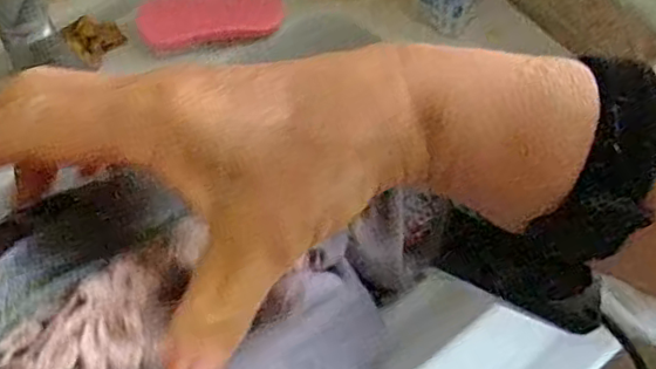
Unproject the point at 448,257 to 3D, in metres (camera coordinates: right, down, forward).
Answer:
(0.046, 0.028, 0.282)

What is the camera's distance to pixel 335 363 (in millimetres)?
496

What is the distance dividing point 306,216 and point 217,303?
0.037 meters

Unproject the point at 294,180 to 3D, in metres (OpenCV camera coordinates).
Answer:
(-0.010, -0.001, 0.207)

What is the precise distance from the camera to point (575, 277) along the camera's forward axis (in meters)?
0.269

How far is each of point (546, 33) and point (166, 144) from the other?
54.1cm

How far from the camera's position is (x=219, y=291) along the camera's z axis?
0.205m

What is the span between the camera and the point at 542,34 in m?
0.673

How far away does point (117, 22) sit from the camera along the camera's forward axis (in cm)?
65.2

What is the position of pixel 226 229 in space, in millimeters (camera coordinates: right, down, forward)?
(-30, 13, 204)

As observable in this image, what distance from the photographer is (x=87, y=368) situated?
0.193 meters

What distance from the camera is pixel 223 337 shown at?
0.677 feet

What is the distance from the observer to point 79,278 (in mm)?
200

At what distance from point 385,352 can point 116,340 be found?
1.367 ft

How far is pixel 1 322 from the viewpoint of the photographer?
17.9cm

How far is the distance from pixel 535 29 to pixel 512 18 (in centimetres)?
2.6
